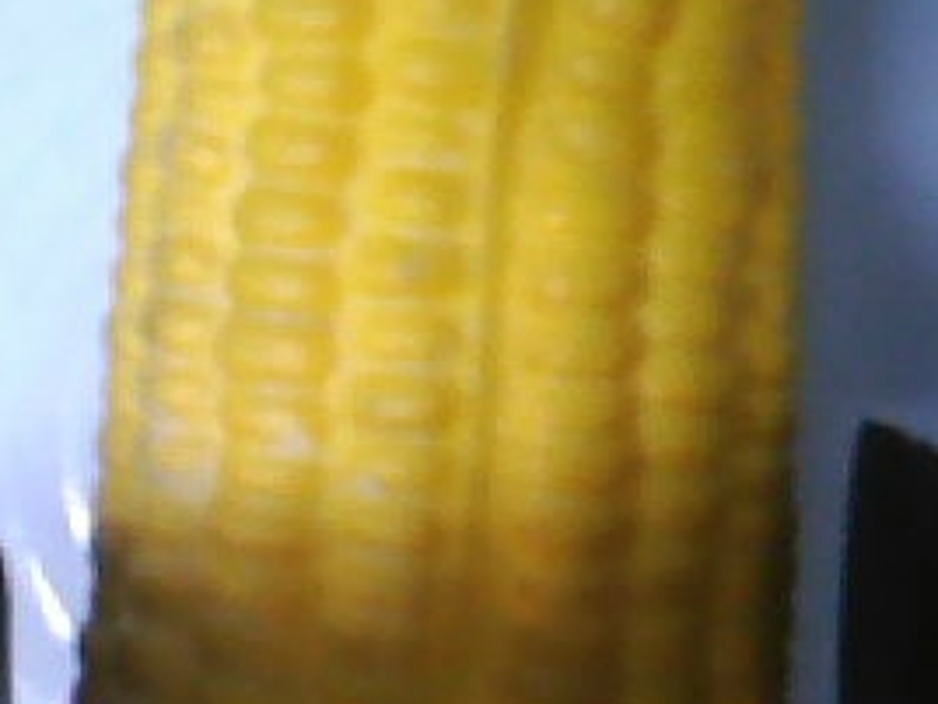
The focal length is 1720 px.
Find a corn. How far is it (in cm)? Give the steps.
Position in the image: (432, 674)
Endpoints: (129, 182), (797, 211)
Apparent span = sqrt((797 - 129)**2 + (211 - 182)**2) = 669 px
True span ~ 4.2 cm
Depth = focal length * true span / apparent span = 1720 * 4.2 / 669 = 10.8 cm
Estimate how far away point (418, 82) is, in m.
0.101
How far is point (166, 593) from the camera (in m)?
0.102
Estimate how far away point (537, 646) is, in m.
0.099
